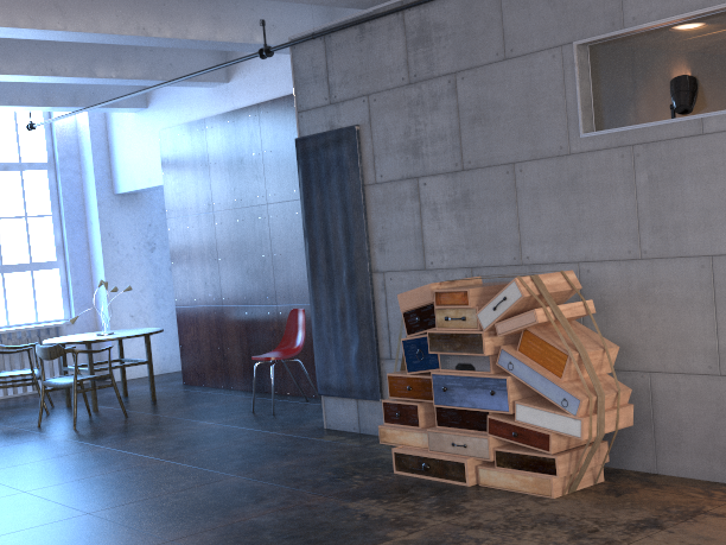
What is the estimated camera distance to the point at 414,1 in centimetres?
760

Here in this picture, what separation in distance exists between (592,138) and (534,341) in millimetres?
1377

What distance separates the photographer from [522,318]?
20.0 feet

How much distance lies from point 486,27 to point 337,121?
71.9 inches

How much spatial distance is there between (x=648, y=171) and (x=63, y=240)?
10025 millimetres

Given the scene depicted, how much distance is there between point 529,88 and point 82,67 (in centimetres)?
558

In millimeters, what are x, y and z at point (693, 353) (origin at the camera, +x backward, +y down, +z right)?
(-6087, 476, 1951)

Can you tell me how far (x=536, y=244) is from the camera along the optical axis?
700cm

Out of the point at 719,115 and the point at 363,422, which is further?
the point at 363,422

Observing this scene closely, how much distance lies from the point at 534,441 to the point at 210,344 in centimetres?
708

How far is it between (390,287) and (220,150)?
4.47m

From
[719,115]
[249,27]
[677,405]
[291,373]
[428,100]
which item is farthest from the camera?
[291,373]

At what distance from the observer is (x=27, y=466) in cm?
874

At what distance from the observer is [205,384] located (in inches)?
504

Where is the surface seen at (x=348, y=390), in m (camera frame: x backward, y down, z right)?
(-8.76, 0.98, -0.12)

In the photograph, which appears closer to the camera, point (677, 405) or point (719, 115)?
point (719, 115)

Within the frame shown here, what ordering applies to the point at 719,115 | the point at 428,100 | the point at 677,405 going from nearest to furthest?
the point at 719,115
the point at 677,405
the point at 428,100

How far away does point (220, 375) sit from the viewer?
1252cm

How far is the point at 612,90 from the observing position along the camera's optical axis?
6.52m

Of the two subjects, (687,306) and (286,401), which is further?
(286,401)

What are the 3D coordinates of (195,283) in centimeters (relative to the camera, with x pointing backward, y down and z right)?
(-1279, 13, -201)

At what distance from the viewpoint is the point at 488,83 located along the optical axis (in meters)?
7.23

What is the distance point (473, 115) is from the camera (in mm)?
7366
